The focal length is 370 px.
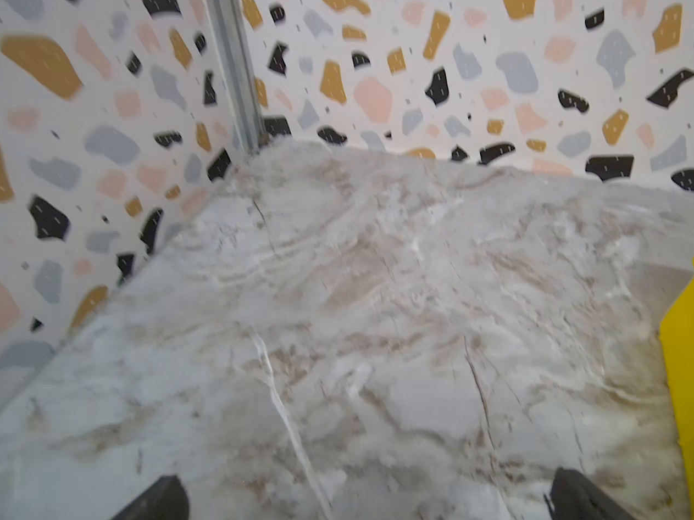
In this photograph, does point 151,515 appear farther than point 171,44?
No

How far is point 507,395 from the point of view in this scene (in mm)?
267

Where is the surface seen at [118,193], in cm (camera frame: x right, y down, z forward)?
(-25.4, -6.8, 44.0)

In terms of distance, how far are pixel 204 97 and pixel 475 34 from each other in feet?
1.198

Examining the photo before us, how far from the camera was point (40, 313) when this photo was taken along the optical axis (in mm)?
376

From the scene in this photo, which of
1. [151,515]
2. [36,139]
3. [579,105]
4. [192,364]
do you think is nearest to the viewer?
[151,515]

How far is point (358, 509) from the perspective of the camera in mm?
221

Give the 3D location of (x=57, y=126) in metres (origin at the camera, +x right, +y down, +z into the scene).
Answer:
(-0.268, -0.115, 0.373)

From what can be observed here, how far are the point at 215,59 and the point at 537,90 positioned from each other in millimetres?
436

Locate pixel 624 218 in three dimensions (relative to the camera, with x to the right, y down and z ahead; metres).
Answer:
(0.323, -0.045, 0.412)

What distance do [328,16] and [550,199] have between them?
358mm

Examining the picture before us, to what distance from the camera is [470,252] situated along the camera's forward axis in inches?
15.18

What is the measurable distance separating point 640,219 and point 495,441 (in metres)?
0.329

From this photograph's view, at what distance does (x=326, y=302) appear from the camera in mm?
347

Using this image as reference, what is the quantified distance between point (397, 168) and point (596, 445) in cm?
38.1

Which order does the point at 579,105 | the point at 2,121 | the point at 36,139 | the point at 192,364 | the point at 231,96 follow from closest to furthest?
the point at 192,364 → the point at 2,121 → the point at 36,139 → the point at 579,105 → the point at 231,96

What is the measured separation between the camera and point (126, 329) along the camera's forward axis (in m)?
0.340

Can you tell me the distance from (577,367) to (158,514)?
0.998 ft

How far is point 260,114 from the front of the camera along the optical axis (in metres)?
0.617

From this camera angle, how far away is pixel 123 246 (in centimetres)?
45.3

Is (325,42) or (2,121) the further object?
(325,42)

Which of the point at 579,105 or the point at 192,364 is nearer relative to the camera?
the point at 192,364

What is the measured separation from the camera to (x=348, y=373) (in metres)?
0.291
